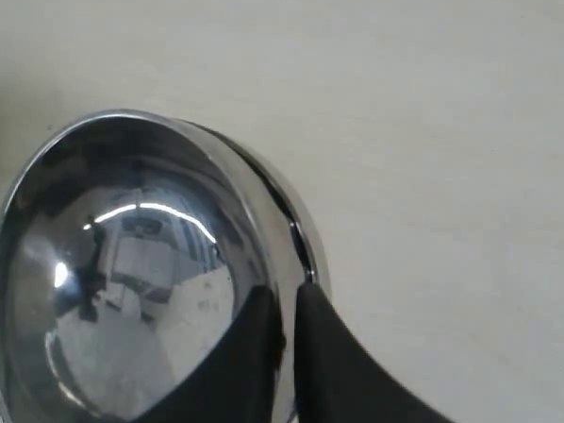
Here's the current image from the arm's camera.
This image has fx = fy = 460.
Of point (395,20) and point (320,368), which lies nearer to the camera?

Point (320,368)

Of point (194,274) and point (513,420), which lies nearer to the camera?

Point (194,274)

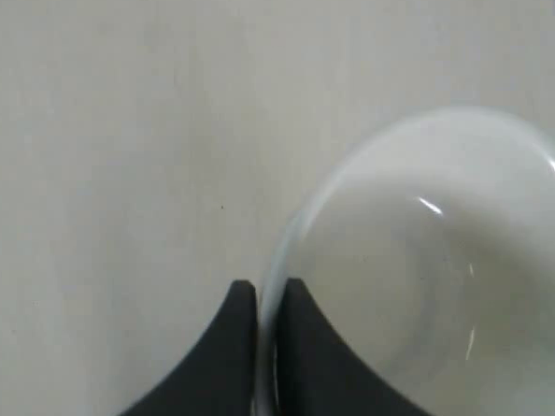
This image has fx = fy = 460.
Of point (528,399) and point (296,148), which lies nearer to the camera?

Point (528,399)

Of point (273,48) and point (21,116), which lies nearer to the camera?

Point (21,116)

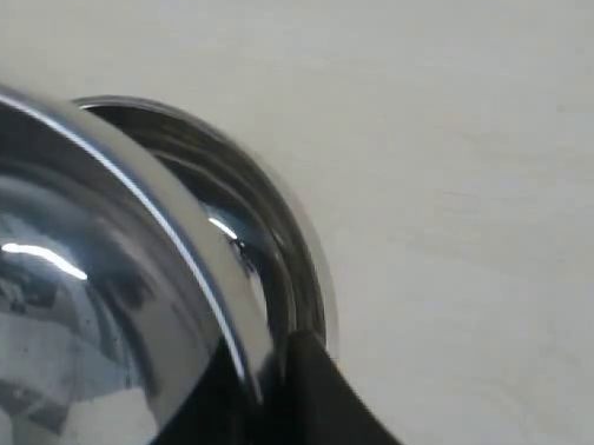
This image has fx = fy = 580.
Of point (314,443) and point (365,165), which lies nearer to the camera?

Point (314,443)

